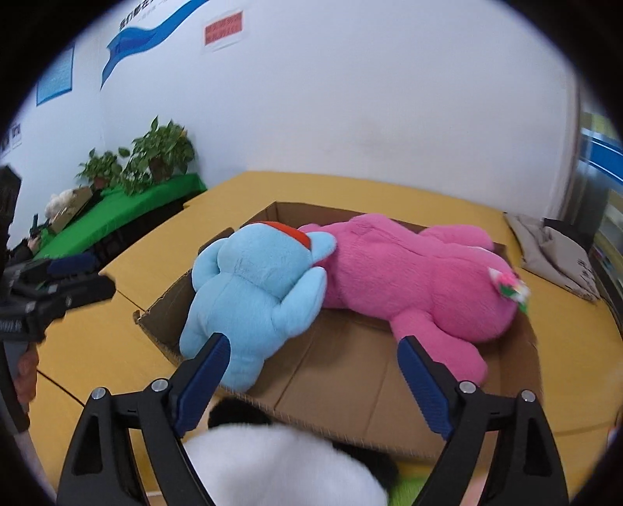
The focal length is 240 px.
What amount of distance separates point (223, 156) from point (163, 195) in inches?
13.91

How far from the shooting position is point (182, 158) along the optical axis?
0.97 meters

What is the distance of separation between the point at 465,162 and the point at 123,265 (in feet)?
3.55

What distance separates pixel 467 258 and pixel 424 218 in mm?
383

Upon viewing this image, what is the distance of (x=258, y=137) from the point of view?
89.3 cm

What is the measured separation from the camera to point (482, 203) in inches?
27.53

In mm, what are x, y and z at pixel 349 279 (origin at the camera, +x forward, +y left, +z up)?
(284, -43, -12)

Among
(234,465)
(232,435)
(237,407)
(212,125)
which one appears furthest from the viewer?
(212,125)

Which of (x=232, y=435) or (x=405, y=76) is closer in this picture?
(x=232, y=435)

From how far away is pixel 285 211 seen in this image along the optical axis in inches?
18.19

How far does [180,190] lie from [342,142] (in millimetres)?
840

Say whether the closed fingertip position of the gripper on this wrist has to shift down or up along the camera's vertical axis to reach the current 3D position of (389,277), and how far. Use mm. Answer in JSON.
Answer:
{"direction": "up", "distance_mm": 27}

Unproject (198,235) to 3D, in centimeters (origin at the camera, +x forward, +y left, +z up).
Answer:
(54.5, 28.4, 8.5)

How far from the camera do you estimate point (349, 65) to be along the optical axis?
595 millimetres

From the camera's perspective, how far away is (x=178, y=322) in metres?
0.28

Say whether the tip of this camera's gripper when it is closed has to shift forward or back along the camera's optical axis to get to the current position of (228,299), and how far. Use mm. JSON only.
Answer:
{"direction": "forward", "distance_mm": 108}

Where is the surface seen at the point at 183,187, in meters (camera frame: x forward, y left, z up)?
(1.068, 0.674, 0.431)

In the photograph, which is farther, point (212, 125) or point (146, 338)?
point (212, 125)

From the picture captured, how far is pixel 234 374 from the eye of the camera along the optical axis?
22.1 cm

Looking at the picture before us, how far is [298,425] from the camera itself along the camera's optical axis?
0.487 ft

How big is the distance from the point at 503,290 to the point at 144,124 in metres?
1.79

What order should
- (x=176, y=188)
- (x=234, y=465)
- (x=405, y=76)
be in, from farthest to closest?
1. (x=176, y=188)
2. (x=405, y=76)
3. (x=234, y=465)

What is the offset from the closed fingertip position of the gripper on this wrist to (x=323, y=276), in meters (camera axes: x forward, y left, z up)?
(0.129, -0.011, 0.029)

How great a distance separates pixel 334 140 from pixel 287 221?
0.52m

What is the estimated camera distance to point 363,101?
2.182 feet

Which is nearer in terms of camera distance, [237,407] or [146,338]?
[237,407]

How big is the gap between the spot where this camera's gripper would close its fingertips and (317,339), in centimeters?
18.0
